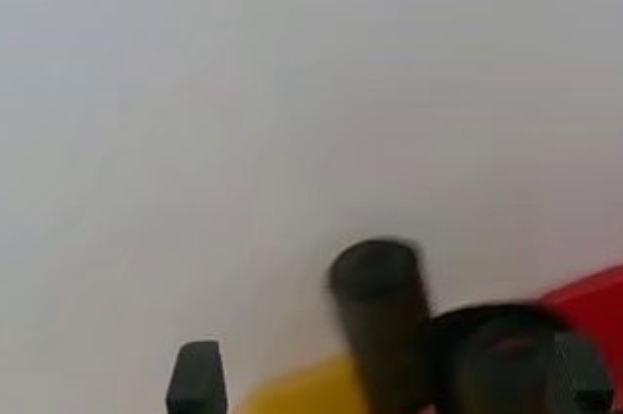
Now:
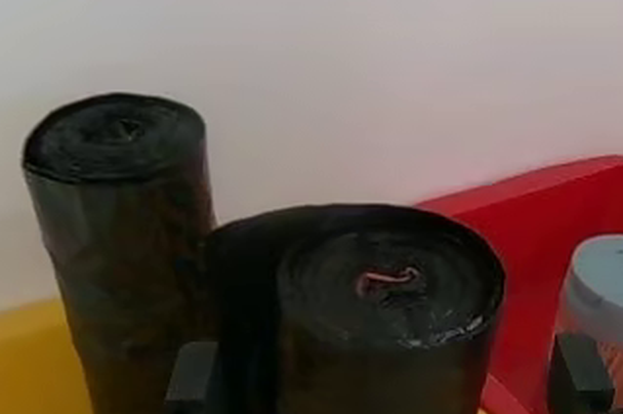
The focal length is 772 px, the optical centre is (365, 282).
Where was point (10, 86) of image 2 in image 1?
[311, 236]
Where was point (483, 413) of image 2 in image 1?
out of view
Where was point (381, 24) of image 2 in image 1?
[541, 161]
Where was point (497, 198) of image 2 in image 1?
out of view
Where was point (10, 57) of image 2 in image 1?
[311, 220]
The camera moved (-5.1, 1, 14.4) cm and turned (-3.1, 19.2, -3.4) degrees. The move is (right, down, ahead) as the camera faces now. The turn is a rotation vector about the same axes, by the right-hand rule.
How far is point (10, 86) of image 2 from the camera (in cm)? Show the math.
Same point in image 1: (311, 236)
Lens distortion: small
With the camera's turn undone = (311, 236) rotated by (3.1, -19.2, 3.4) degrees = (38, 176)
Disparity in y = 176 - 86 = 90 px
Pixels from centre = 176 - 282 = -106 px
Depth = (focal length * move down - pixels from centre * move ahead) / disparity = (772 * 1 - (-106) * 14.4) / 90 = (772 - (-1526.4)) / 90 = 2298.4 / 90 = 25.5 cm
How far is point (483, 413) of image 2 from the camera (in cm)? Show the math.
Same point in image 1: out of view, so can't triangulate
Estimated depth ≈ 26.8 cm
